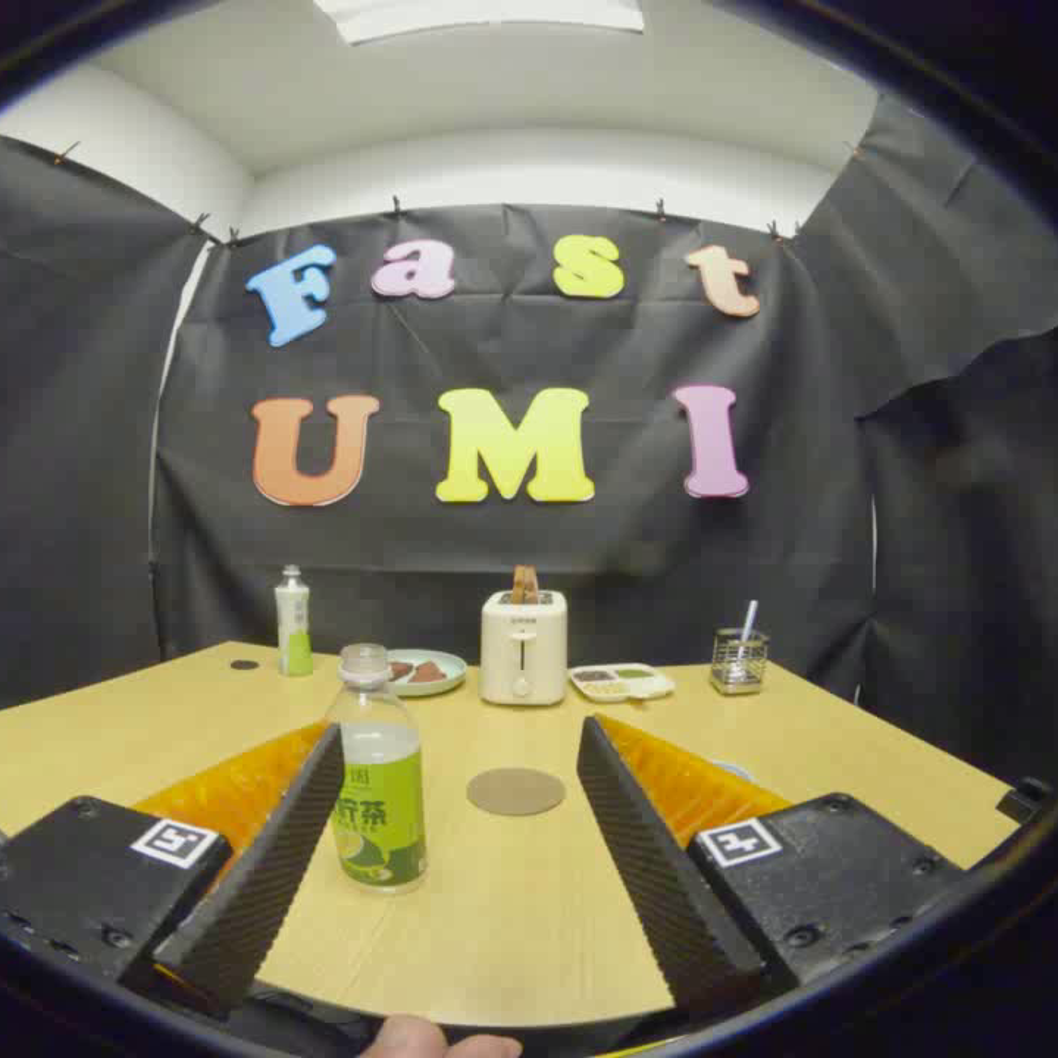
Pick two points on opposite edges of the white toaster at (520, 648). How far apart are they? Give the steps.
Actual size ~ 12.3 cm
Endpoints: (482, 648), (566, 648)
Size in pixels = 566 - 482 = 84 px
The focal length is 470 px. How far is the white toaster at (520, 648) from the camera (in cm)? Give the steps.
Depth = focal length * actual size / size in pixels = 470 * 12.3 / 84 = 68.8 cm
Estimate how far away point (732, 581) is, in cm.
98.6
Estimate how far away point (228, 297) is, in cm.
109.9
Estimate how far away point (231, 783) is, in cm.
9.2
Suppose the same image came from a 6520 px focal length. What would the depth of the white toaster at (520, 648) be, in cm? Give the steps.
Depth = focal length * actual size / size in pixels = 6520 * 12.3 / 84 = 954.7 cm
